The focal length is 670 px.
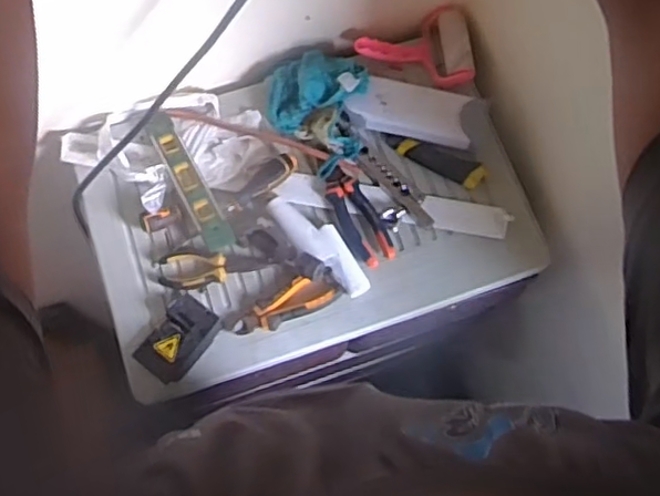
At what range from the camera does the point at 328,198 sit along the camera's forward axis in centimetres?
92.4

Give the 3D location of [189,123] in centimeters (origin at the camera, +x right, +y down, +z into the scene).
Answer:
(-20.1, -17.8, 96.0)

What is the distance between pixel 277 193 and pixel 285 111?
116 millimetres

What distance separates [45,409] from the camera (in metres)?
0.885

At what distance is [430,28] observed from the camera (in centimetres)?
99.5

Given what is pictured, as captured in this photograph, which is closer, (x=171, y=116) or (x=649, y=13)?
(x=649, y=13)

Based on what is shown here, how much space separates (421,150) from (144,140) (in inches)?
15.41

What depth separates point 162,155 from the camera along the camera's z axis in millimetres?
931

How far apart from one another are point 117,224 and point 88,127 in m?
0.156

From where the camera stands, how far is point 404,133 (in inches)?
37.55

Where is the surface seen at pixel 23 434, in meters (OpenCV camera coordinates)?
(-0.401, 0.244, 0.877)

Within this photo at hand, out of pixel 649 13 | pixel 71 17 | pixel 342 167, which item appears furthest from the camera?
pixel 342 167

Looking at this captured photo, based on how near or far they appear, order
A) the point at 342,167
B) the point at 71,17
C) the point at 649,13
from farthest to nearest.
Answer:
the point at 342,167
the point at 71,17
the point at 649,13

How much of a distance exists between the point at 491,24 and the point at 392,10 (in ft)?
0.463

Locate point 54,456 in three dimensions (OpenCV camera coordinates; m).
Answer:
(-0.370, 0.281, 0.902)

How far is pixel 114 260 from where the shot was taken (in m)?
0.913

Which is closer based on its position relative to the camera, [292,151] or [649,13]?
[649,13]

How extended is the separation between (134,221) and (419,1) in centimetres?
52.3

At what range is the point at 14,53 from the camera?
335mm

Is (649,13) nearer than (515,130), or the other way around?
(649,13)

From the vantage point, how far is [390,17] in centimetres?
96.9

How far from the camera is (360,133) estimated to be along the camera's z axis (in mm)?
960

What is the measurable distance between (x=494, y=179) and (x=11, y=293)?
0.756 metres
